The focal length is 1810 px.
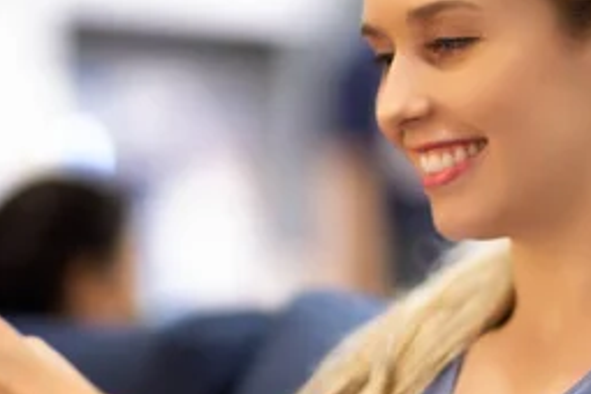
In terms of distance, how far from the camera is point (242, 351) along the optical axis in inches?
84.0

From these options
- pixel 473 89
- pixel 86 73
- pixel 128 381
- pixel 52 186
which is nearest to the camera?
pixel 473 89

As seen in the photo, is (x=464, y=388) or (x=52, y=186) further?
(x=52, y=186)

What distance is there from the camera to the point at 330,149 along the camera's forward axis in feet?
16.4

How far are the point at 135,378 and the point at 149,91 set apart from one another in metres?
5.28

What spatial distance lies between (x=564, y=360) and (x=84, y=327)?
1.05 m

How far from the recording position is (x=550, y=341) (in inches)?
54.1

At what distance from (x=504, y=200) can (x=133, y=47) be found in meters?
6.11

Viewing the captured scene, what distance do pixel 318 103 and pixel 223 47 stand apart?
47 centimetres

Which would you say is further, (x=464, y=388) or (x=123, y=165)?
(x=123, y=165)

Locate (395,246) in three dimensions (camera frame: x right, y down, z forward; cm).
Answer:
(31, 15, 553)

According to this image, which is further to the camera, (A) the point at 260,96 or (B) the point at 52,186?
(A) the point at 260,96

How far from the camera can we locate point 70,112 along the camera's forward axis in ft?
23.6

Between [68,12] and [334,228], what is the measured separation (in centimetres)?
239

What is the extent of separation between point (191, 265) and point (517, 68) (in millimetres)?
6226

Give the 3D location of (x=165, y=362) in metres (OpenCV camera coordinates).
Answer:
(-0.15, 0.20, 2.13)

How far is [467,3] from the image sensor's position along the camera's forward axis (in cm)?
125

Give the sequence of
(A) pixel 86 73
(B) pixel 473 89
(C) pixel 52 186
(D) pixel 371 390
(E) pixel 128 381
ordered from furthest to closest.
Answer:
1. (A) pixel 86 73
2. (C) pixel 52 186
3. (E) pixel 128 381
4. (D) pixel 371 390
5. (B) pixel 473 89

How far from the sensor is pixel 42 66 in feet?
23.4

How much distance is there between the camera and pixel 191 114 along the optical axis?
296 inches

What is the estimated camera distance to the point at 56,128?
715 cm

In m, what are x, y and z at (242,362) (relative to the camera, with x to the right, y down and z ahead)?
(-0.06, 0.20, 2.13)

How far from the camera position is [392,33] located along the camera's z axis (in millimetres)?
1291
